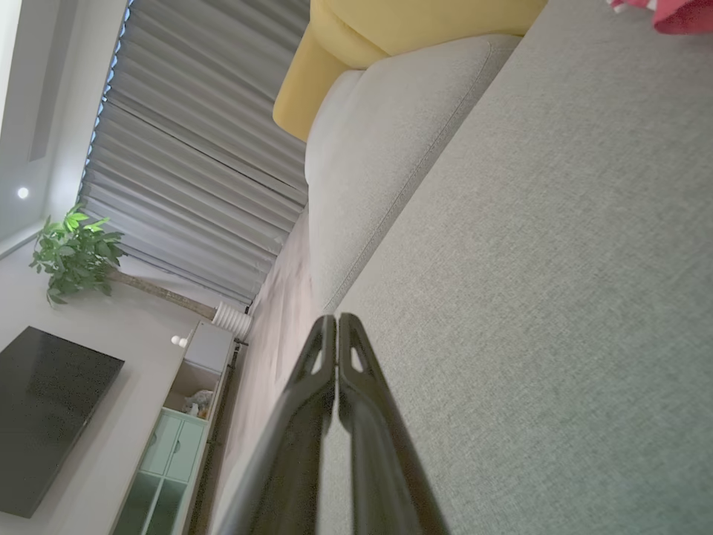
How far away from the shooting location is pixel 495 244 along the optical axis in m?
0.241

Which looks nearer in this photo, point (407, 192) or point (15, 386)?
point (407, 192)

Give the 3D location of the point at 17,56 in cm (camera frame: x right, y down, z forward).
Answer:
(-233.6, -147.1, 239.5)

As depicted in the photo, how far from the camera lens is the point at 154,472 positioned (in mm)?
1886

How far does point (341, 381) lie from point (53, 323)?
350.0 cm

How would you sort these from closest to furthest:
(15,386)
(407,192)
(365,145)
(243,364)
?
(407,192), (365,145), (15,386), (243,364)

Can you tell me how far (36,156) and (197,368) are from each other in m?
2.406

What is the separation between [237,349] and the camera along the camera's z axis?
3444 millimetres

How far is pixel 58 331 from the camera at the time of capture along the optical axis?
8.521 ft

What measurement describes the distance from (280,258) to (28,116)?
2.340m

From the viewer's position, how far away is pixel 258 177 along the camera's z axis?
3651 mm

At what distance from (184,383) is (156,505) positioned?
98.2 centimetres

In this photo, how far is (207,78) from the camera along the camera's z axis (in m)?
3.255

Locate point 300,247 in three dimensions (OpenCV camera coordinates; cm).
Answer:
(-45.9, -15.8, 299.3)

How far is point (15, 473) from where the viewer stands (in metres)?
1.656

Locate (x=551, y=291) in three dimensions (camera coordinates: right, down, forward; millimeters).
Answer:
(98, 12, 189)

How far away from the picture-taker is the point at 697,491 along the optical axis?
11.2cm

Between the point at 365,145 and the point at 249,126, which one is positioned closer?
the point at 365,145

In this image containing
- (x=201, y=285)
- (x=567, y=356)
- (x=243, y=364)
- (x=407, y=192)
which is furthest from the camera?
(x=201, y=285)

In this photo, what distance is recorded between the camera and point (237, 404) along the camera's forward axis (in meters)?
2.548

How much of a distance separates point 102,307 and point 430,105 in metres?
3.421

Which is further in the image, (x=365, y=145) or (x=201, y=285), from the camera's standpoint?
(x=201, y=285)

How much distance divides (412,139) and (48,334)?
3.010m
